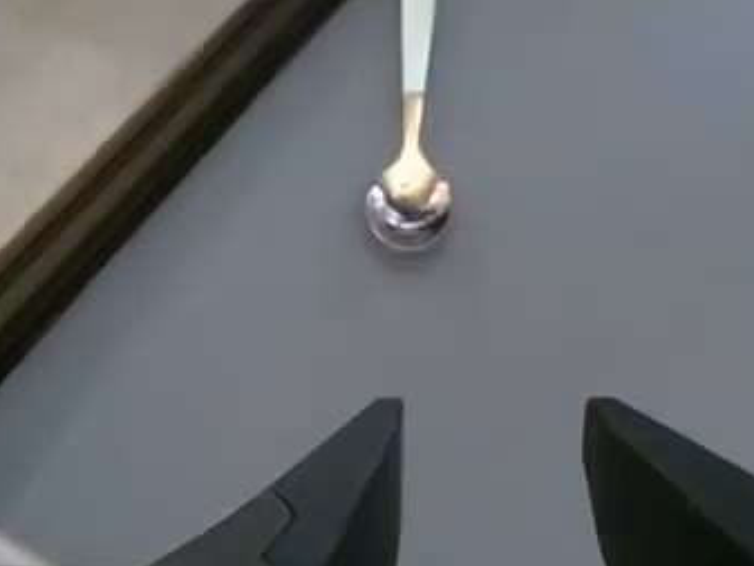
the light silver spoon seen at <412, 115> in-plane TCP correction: 15 millimetres left, 29 millimetres up
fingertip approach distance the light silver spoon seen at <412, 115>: 173 millimetres
